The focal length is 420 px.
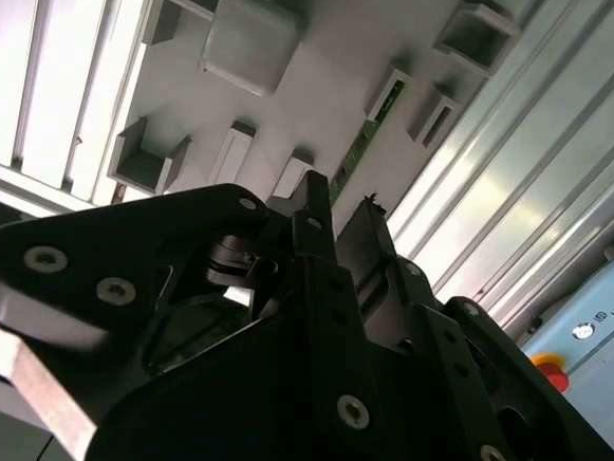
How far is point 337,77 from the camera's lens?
27.9 cm

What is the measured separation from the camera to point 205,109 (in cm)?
29.3

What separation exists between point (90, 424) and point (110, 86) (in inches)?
11.43

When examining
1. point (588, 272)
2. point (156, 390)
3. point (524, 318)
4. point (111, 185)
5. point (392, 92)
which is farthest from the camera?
point (524, 318)

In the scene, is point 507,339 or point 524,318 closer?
point 507,339

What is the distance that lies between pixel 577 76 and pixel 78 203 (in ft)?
1.267

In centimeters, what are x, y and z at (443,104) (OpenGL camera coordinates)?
(8.6, 8.0, -26.3)

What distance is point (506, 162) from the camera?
313 mm

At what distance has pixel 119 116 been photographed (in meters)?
0.307

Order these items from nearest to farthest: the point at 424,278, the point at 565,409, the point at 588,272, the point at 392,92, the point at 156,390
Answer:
1. the point at 156,390
2. the point at 565,409
3. the point at 424,278
4. the point at 392,92
5. the point at 588,272

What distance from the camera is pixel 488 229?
1.124ft

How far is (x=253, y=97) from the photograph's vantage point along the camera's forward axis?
287 mm

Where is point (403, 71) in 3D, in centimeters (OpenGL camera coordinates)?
(6.4, 10.5, -27.6)

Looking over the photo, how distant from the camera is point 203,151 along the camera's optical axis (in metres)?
0.309

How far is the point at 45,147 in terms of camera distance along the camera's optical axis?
0.320m

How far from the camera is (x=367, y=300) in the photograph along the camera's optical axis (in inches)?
4.85

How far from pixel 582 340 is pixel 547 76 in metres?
0.219

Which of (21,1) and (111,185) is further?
(111,185)

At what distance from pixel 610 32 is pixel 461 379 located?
294mm

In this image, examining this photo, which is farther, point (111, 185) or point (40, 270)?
point (111, 185)

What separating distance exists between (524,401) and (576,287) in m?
0.330

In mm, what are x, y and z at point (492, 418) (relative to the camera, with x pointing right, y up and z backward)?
(34, -34, -75)

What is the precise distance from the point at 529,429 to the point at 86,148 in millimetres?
334
